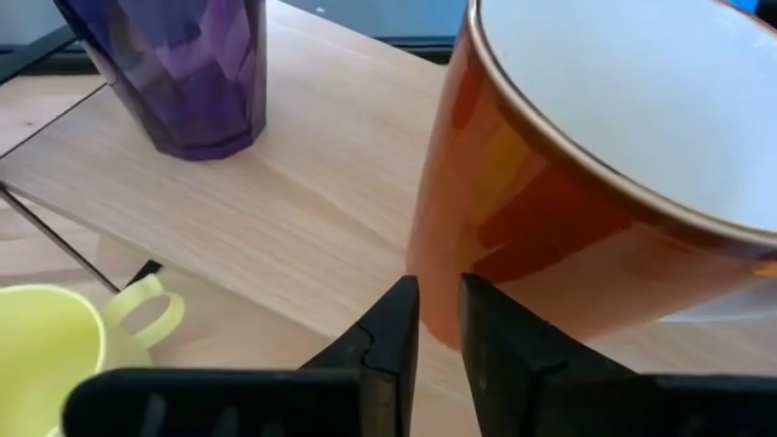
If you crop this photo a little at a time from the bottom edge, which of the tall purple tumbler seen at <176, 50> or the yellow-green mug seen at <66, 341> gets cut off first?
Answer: The yellow-green mug.
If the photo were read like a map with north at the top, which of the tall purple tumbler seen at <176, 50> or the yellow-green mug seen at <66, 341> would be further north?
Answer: The tall purple tumbler.
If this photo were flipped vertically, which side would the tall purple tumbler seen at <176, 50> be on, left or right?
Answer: Left.
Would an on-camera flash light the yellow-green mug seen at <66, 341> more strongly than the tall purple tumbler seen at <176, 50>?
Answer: No.
